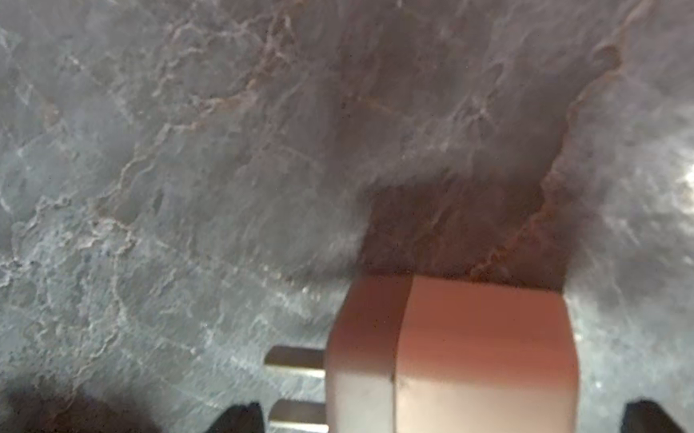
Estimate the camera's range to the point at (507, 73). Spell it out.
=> four inches
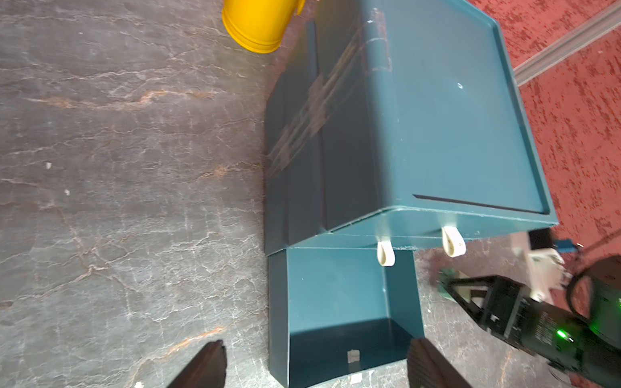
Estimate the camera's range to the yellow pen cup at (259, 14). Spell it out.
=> fourteen inches
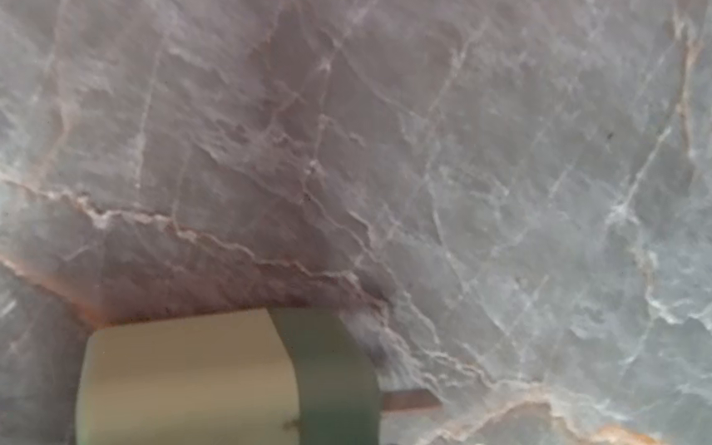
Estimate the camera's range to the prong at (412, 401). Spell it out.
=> five inches
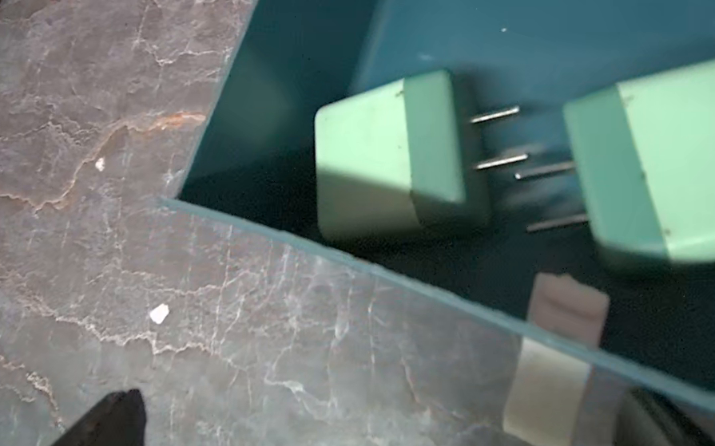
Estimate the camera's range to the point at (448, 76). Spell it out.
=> six inches
